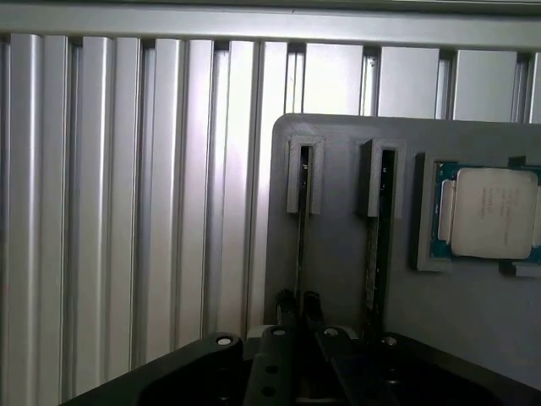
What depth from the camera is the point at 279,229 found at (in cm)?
17.1

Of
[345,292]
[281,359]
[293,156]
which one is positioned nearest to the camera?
[281,359]

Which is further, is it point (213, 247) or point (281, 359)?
point (213, 247)

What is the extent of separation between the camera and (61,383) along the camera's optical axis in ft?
0.614

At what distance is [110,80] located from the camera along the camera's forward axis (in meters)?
0.180

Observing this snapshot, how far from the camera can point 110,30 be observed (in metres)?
0.178

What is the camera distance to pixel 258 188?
0.587 feet

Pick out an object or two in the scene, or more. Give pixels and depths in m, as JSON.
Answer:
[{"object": "ram", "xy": [303, 237], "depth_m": 0.165}, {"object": "ribbed aluminium bench", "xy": [126, 211], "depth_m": 0.183}, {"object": "grey holder", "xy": [338, 279], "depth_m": 0.170}, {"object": "CPU", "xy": [494, 211], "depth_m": 0.153}]

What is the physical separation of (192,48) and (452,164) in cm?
14.5

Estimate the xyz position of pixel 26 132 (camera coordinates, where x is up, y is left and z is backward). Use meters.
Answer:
(0.041, 0.135, -0.182)

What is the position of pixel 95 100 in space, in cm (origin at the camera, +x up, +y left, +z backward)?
(5.8, 9.5, -18.0)

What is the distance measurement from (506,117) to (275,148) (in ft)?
0.398

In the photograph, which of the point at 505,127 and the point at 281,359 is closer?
the point at 281,359

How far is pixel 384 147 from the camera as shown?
14.5 cm

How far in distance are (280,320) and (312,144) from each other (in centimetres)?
7.5

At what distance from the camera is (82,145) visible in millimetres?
182

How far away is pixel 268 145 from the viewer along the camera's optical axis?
0.581 ft

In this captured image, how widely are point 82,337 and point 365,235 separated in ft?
0.545
